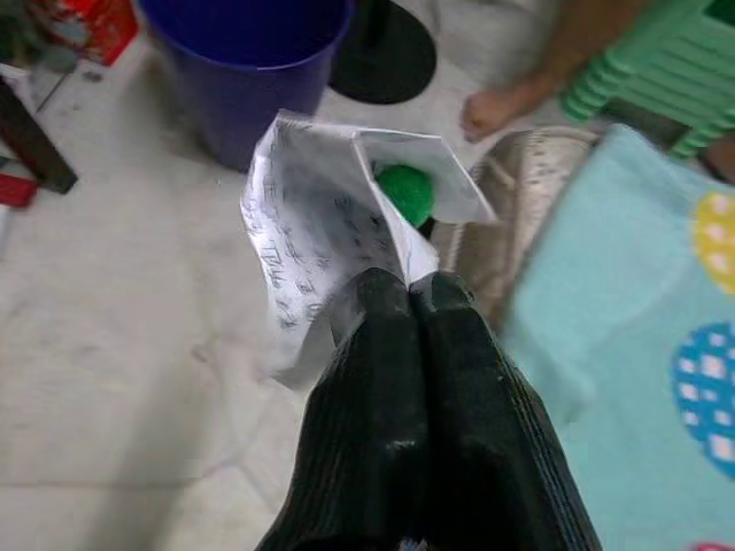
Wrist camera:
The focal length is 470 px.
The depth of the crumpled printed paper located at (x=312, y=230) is 0.122 m.
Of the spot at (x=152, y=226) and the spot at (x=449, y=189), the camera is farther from the spot at (x=152, y=226).
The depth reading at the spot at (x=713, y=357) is 0.372 m.
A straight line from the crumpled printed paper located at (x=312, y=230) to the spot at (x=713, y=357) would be 0.393 m long.
